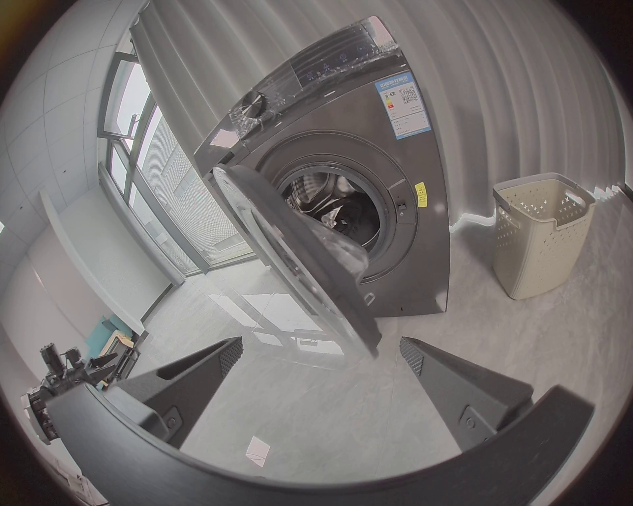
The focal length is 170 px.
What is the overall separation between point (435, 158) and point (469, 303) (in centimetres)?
55.9

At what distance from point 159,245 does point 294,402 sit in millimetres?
3578

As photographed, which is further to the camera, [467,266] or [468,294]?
[467,266]

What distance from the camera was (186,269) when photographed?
2713 millimetres

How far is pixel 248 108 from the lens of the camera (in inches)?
11.04

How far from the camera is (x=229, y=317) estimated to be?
117.1cm

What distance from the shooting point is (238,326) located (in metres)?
1.03

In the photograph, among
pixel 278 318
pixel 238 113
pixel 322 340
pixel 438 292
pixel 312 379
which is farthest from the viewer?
pixel 278 318

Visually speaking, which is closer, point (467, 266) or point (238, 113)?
point (238, 113)

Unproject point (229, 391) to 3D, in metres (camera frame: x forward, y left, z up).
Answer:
(0.645, 0.437, -0.695)

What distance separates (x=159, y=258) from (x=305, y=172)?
3700 millimetres

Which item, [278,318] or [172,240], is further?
[172,240]

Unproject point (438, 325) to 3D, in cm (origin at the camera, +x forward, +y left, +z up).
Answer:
(50.6, -43.6, -26.1)

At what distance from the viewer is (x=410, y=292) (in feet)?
1.64

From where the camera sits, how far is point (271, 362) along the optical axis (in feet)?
2.33

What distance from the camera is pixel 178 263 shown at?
2.69 m

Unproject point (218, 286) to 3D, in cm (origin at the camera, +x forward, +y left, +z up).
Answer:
(175.8, 111.5, -38.6)

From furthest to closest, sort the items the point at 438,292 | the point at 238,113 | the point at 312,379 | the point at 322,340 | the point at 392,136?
the point at 322,340 > the point at 312,379 > the point at 438,292 > the point at 238,113 > the point at 392,136

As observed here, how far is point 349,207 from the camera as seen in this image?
2.021 feet

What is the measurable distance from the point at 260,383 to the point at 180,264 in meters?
3.12

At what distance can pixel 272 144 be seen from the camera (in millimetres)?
337

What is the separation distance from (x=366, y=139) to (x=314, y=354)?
756 mm

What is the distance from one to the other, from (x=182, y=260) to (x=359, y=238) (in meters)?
3.22
